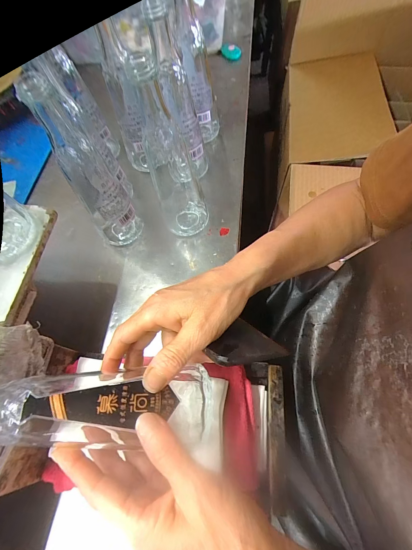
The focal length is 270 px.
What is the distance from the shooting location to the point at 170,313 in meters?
0.207

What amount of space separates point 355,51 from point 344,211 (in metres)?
0.671

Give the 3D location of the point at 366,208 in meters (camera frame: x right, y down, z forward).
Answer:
(0.175, -0.072, 0.290)

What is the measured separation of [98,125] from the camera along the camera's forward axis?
0.416m

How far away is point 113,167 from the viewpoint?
1.223 ft

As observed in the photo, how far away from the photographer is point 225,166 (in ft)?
1.479

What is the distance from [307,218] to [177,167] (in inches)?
8.73

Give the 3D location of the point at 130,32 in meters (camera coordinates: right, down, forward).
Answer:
(-0.153, -0.490, 0.537)

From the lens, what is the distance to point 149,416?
7.21 inches

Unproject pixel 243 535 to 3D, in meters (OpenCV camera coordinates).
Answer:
(0.021, 0.144, 0.147)

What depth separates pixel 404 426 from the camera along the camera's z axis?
16.8 centimetres

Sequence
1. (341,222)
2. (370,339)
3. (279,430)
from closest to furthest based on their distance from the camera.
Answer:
(370,339)
(279,430)
(341,222)

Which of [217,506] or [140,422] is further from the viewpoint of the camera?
[140,422]

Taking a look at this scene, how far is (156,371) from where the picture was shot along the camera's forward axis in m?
0.193

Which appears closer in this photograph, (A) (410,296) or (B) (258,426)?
(A) (410,296)

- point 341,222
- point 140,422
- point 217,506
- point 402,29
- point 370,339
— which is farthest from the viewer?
point 402,29

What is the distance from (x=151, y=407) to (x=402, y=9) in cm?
96.7

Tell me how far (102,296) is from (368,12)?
0.898 metres

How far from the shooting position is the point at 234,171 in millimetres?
448

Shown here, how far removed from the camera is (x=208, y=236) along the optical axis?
0.391 m

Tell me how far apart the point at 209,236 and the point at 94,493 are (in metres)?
0.306

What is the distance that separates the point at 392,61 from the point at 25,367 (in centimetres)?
98.5
